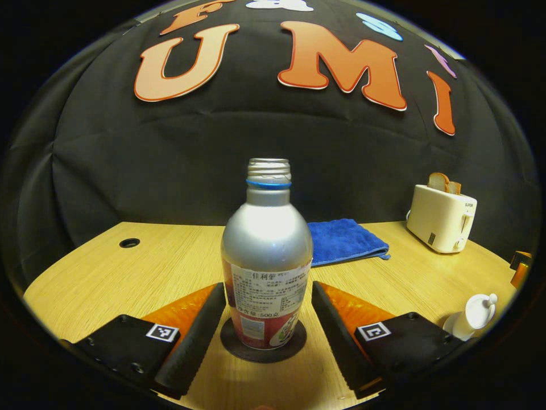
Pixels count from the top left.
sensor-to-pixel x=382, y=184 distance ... 39.8 centimetres
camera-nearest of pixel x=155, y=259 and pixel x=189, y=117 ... pixel x=155, y=259
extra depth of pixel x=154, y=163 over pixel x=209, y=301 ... 24.3 centimetres
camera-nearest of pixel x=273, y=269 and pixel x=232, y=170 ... pixel x=273, y=269
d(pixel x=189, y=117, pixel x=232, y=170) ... 16.5 centimetres
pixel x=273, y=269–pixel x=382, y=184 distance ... 43.2 centimetres
